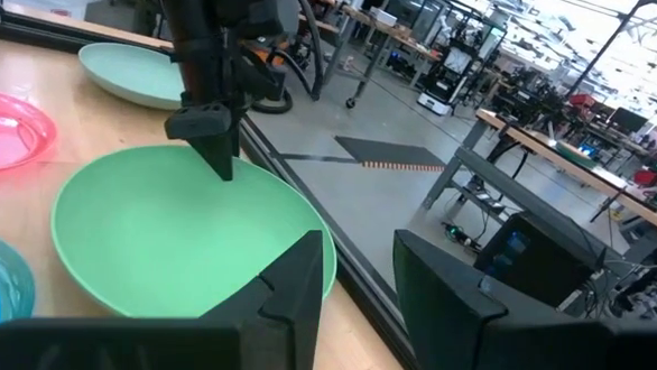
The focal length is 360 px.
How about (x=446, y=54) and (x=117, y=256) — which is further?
(x=446, y=54)

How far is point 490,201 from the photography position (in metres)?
2.851

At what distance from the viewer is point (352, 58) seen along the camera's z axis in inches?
172.62

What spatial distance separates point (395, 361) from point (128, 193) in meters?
0.303

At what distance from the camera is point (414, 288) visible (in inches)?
3.44

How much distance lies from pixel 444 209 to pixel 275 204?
2.792 meters

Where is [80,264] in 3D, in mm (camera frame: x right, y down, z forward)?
(-186, 59, 266)

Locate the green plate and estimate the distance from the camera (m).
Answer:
(174, 236), 0.350 m

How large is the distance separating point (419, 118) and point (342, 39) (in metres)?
1.957

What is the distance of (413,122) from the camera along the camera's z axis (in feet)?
16.119

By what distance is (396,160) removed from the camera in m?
3.478

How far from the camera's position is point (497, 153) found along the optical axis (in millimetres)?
2990

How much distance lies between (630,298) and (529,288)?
59.7 centimetres

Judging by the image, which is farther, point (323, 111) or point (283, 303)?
point (323, 111)

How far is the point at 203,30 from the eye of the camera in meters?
0.344

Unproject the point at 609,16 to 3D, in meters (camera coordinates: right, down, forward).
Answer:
(3.331, -2.004, 4.345)

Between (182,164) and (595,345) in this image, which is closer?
(595,345)

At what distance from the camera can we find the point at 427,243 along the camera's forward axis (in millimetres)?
94
